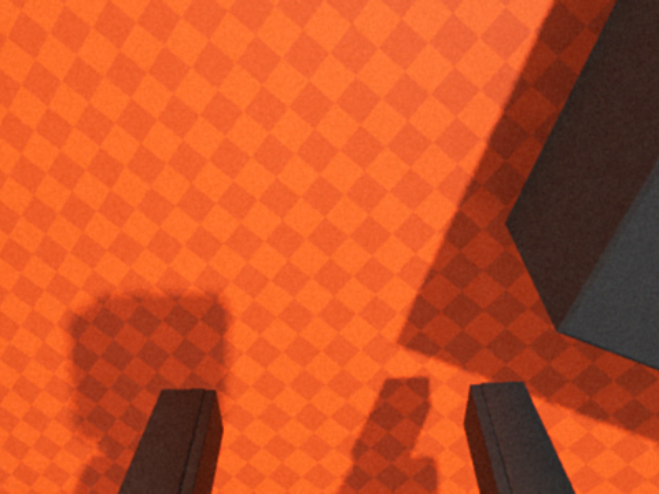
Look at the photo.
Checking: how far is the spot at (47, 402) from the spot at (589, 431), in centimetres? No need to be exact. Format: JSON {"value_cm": 17}
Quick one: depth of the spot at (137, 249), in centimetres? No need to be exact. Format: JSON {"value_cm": 16}
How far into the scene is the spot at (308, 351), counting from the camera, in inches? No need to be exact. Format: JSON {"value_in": 6}
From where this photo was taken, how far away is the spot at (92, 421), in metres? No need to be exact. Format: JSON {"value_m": 0.19}
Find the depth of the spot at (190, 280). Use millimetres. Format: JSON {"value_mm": 162}
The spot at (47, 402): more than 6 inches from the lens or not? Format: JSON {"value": true}
